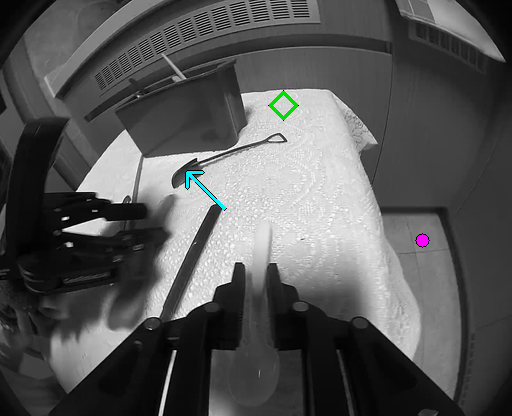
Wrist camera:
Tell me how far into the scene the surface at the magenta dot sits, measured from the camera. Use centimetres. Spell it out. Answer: Fifty-eight centimetres.
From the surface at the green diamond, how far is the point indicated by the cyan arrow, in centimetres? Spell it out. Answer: Twenty centimetres.
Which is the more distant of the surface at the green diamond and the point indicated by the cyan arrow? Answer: The surface at the green diamond.
